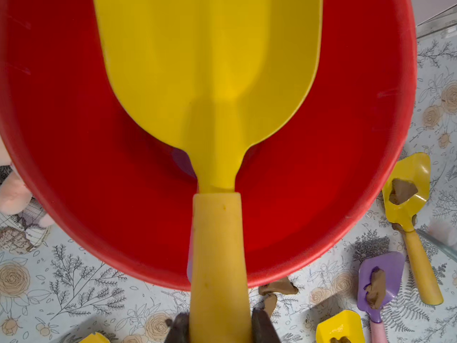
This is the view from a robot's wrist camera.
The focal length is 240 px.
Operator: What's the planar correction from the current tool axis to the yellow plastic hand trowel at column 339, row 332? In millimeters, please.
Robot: Right 178 millimeters, down 252 millimeters
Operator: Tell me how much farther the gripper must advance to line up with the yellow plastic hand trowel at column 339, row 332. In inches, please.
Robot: 6.4 inches
